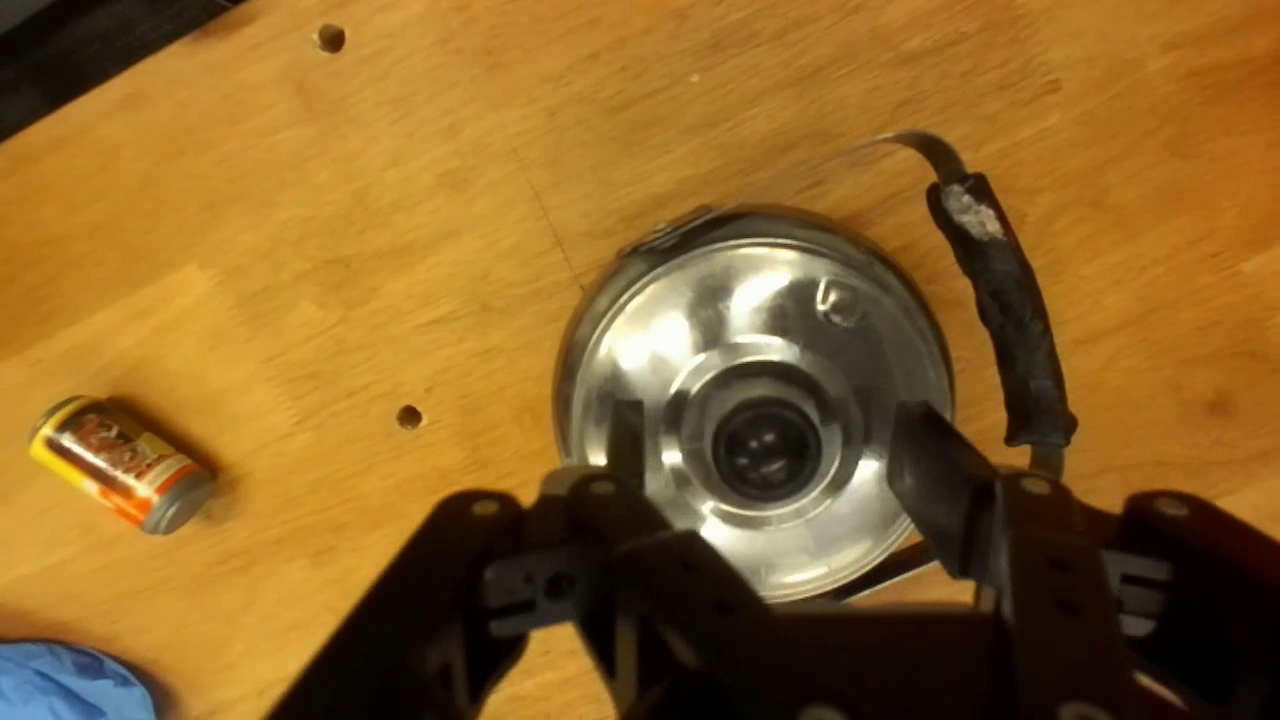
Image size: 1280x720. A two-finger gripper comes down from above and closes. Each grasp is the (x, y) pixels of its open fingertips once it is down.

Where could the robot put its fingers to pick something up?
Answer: [[917, 332], [1043, 284]]

